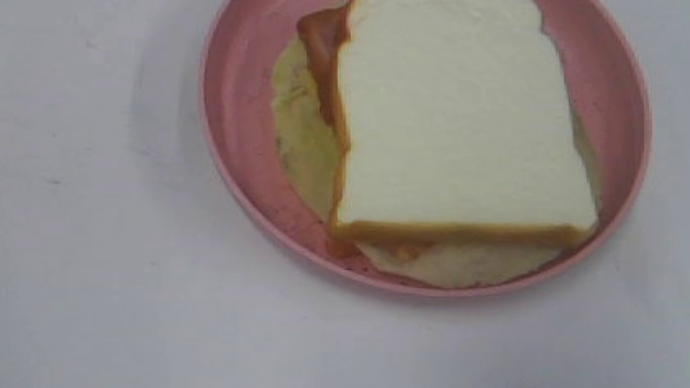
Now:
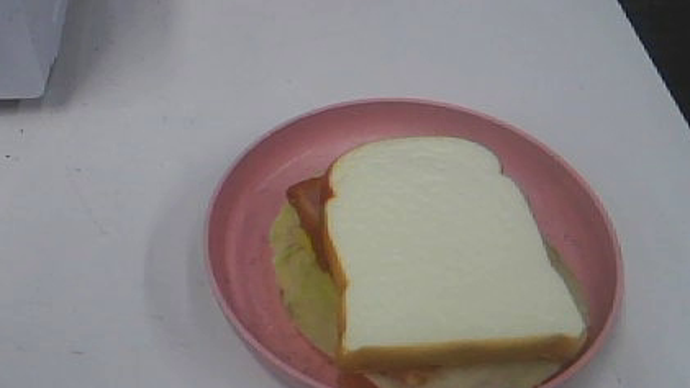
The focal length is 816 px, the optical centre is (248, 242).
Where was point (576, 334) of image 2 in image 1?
[585, 227]
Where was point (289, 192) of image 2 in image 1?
[300, 24]
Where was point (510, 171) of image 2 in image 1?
[550, 26]
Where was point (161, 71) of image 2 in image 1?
out of view
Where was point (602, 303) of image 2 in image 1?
[618, 186]
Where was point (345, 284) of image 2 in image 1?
[347, 146]
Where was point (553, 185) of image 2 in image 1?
[593, 45]
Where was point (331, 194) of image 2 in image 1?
[348, 36]
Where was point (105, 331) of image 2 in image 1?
[86, 160]
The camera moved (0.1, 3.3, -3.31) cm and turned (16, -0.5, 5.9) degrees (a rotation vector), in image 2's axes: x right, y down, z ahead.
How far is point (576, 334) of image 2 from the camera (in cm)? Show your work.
Same point in image 1: (585, 227)
Lens distortion: small
With the camera's turn undone = (585, 227) rotated by (-16, 0.5, -5.9) degrees = (612, 423)
Shift in y = 423 - 334 = 89 px
Pixels from centre = 423 - 242 = 181 px
Depth = (focal length × move down - pixels from centre × move ahead) / shift = (816 × 3.3 - 181 × (-3.31)) / 89 = (2692.8 - (-599.11)) / 89 = 3291.91 / 89 = 37.0 cm
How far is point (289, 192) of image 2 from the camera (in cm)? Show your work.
Same point in image 1: (300, 24)
Lens distortion: small
With the camera's turn undone = (300, 24) rotated by (-16, 0.5, -5.9) degrees = (295, 252)
Shift in y = 252 - 192 = 60 px
Pixels from centre = 252 - 242 = 10 px
Depth = (focal length × move down - pixels from centre × move ahead) / shift = (816 × 3.3 - 10 × (-3.31)) / 60 = (2692.8 - (-33.1)) / 60 = 2725.9 / 60 = 45.4 cm
